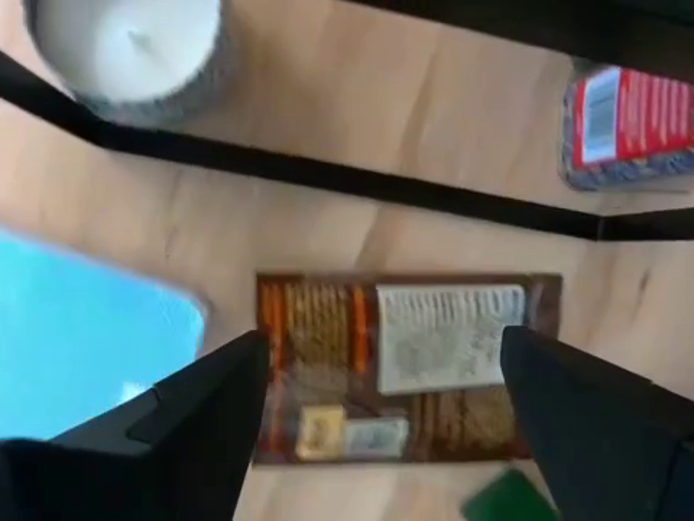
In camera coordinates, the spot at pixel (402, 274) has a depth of 17 cm.
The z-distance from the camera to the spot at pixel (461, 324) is 18 cm.
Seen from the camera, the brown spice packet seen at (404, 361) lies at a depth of 17 cm.
